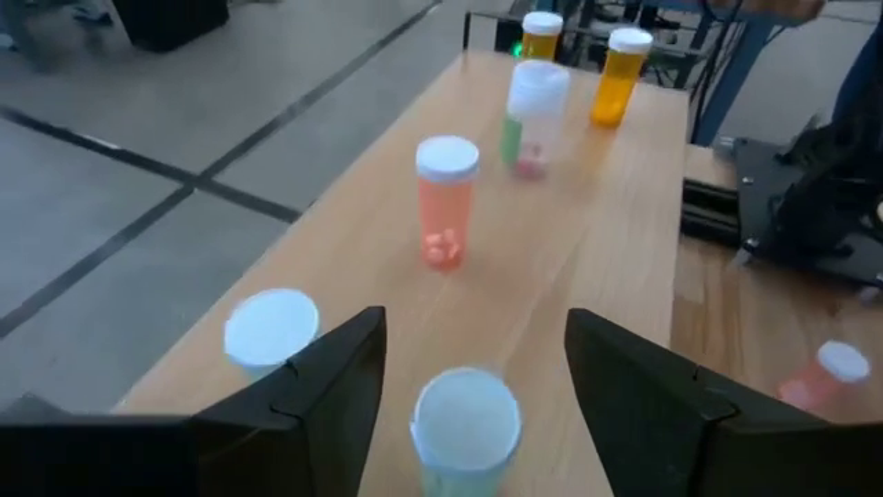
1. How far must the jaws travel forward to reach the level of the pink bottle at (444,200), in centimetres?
9.6cm.
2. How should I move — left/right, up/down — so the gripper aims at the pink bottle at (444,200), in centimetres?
Just 1.0cm left and 1.0cm up.
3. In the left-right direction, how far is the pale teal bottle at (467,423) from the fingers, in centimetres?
Around 0.5cm left.
